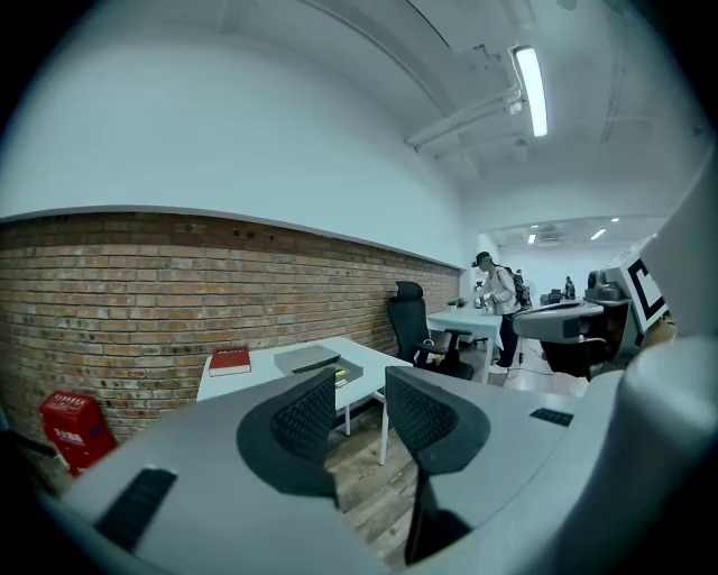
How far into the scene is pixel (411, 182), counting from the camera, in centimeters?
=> 150.1 cm
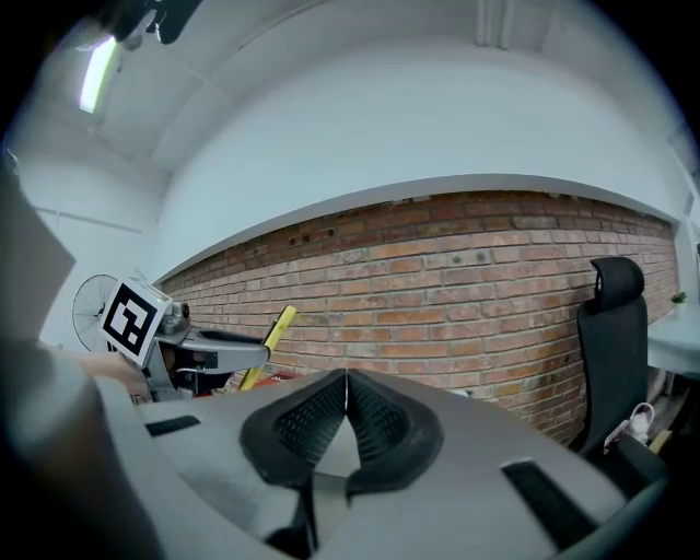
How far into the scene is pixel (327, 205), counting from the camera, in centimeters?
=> 52.0 cm
